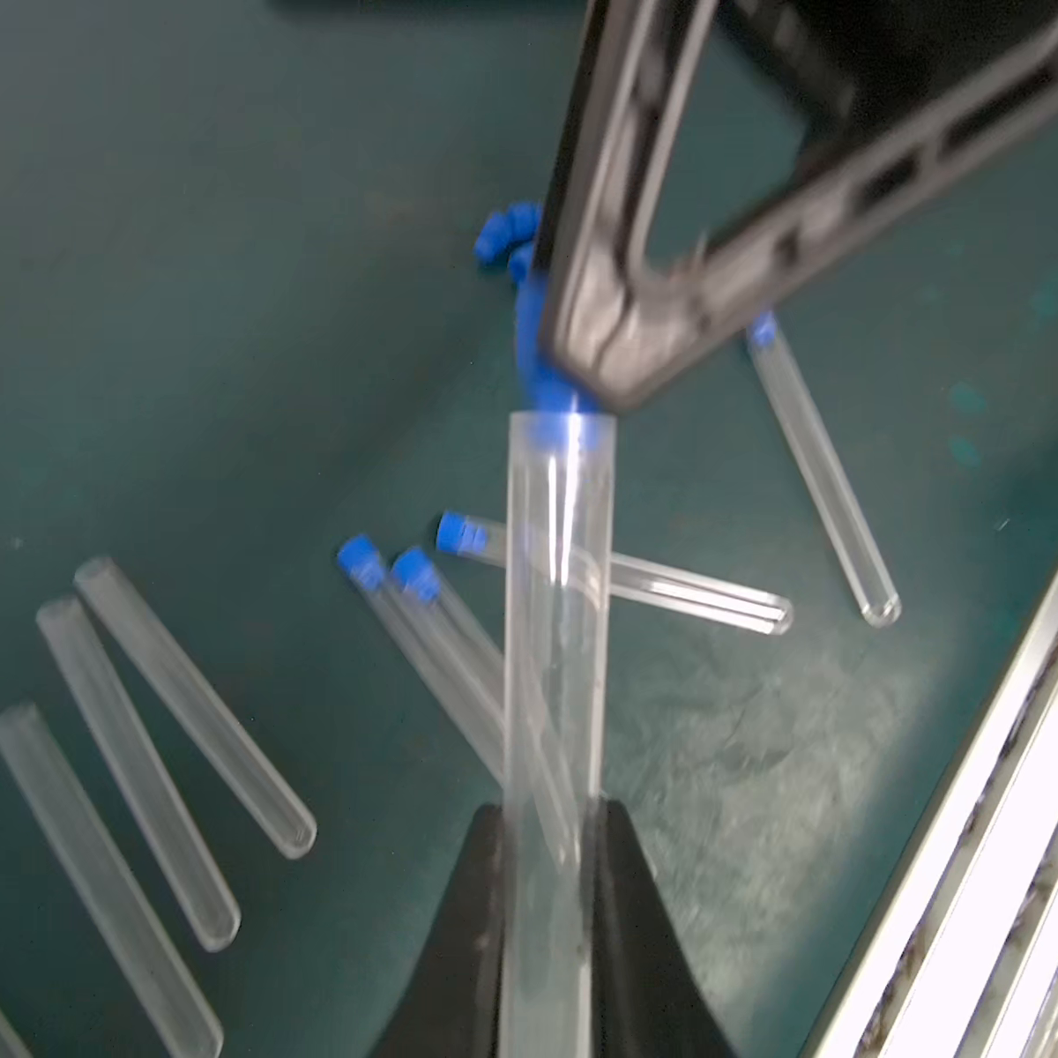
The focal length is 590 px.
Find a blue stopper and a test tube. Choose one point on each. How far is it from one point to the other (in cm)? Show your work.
Blue stopper: at (358, 556), depth ≈ 26.5 cm
Test tube: at (123, 611), depth ≈ 25.8 cm
Gap across the image ≈ 10.3 cm
Depth gap = 26.5 - 25.8 = 0.7 cm
Straight-line distance = √(gap across the image² + depth gap²) = √(10.3² + 0.7²) = 10.3 cm
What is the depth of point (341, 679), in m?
0.252
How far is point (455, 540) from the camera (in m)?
0.265
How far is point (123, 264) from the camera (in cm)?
31.3
